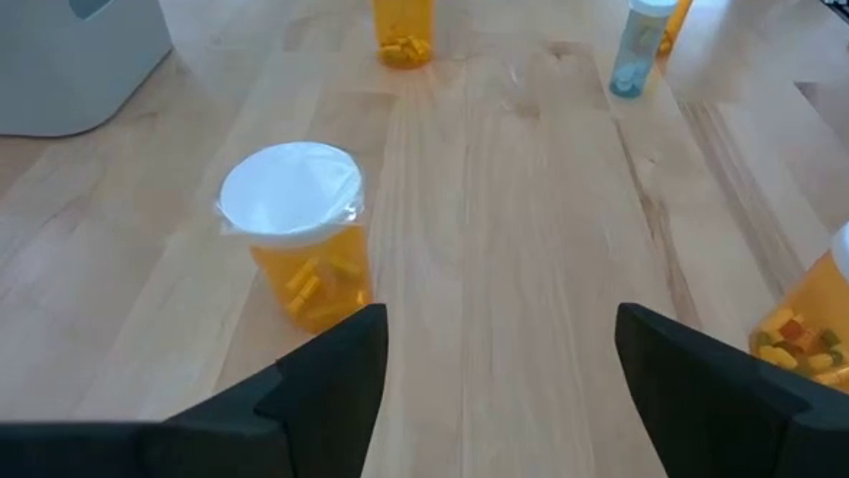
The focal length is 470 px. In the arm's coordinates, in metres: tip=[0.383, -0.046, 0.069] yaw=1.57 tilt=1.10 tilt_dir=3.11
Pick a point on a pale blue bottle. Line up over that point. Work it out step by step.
Pale blue bottle: at (648, 16)
Going straight down, the gripper lands at: (482, 444)
Error right in the image ≈ 0.100 m
Error up in the image ≈ 0.222 m
Image right, in the arm's axes = (cos(yaw), sin(yaw)) = (cos(1.57), sin(1.57)) = (0.001, 1.000)
Image up, in the arm's axes = (-sin(yaw), cos(yaw)) = (-1.000, 0.001)
Move = error right * image right + error up * image up = 0.100 * (0.001, 1.000) + 0.222 * (-1.000, 0.001) = (-0.222, 0.100) m
Goal = tip + move = (0.383, -0.046) + (-0.222, 0.100) = (0.161, 0.054) m
Distance to move = sqrt((-0.222)^2 + 0.100^2) = 0.243 m
Lined up before moving (within 0.02 m)? 0.243 >= 0.02, so no
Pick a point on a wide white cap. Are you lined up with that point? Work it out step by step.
Wide white cap: at (291, 191)
Going straight down, the gripper lands at: (482, 444)
Error right in the image ≈ -0.065 m
Error up in the image ≈ 0.055 m
Image right, in the arm's axes = (cos(yaw), sin(yaw)) = (cos(1.57), sin(1.57)) = (0.001, 1.000)
Image up, in the arm's axes = (-sin(yaw), cos(yaw)) = (-1.000, 0.001)
Move = error right * image right + error up * image up = -0.065 * (0.001, 1.000) + 0.055 * (-1.000, 0.001) = (-0.055, -0.065) m
Goal = tip + move = (0.383, -0.046) + (-0.055, -0.065) = (0.328, -0.111) m
Distance to move = sqrt((-0.055)^2 + (-0.065)^2) = 0.085 m
Lined up (within 0.02 m)? 0.085 >= 0.02, so no
